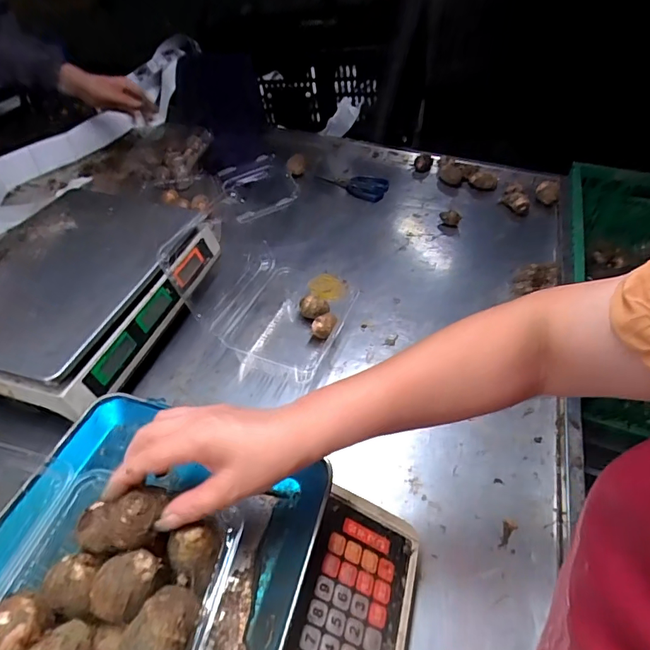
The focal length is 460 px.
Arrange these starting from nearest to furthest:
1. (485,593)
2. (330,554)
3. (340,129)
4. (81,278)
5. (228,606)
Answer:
(228,606) → (330,554) → (485,593) → (81,278) → (340,129)

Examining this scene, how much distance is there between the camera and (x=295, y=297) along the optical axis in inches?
27.22

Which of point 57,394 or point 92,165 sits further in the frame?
point 92,165

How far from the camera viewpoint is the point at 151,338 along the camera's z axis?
553 millimetres

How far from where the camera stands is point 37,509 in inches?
13.25

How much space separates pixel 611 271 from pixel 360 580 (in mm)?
941

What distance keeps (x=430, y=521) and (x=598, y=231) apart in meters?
0.869

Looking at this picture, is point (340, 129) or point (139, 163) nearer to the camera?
point (139, 163)

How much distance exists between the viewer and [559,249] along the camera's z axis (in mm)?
802

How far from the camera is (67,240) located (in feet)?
1.971

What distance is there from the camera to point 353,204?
0.853 metres

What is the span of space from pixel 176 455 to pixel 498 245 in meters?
0.695

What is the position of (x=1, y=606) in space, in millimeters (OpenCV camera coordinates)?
(-186, 162, 262)

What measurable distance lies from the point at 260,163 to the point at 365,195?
20.5 centimetres

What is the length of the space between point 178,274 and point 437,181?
1.859 feet

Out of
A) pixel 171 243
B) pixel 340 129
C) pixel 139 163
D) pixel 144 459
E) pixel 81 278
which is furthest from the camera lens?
pixel 340 129

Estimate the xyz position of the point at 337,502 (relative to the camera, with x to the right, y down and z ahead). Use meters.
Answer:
(0.012, 0.160, 0.410)

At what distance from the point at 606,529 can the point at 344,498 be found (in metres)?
0.222

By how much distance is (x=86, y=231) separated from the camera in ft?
2.009

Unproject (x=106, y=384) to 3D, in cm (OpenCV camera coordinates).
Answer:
(-24.3, 6.6, 50.7)

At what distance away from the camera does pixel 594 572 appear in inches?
9.47

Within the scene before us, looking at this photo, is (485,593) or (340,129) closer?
(485,593)

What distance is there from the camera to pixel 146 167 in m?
0.842
